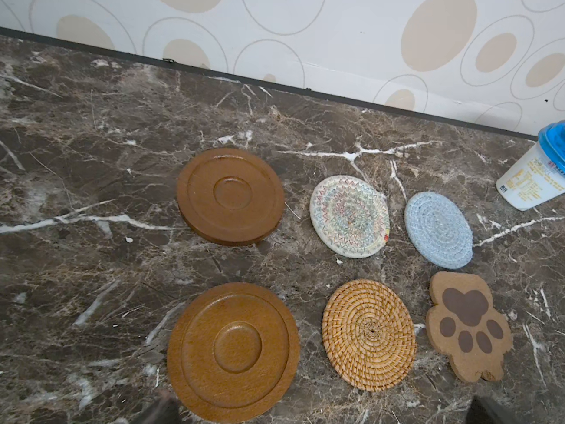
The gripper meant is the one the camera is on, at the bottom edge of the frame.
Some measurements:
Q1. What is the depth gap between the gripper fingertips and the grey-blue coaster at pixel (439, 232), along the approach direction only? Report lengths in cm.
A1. Around 29.4 centimeters forward.

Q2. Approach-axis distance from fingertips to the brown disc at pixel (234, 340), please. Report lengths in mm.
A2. Close to 138 millimeters.

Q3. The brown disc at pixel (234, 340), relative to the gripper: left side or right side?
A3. Left, judging by the image.

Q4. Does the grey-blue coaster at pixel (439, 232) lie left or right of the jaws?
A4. Looks like right.

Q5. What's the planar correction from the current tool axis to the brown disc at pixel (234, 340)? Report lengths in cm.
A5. It's 7.8 centimeters left and 9.6 centimeters down in the gripper's frame.

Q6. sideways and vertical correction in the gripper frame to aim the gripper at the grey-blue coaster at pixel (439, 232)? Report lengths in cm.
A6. Move 15.6 centimeters right and 6.7 centimeters down.

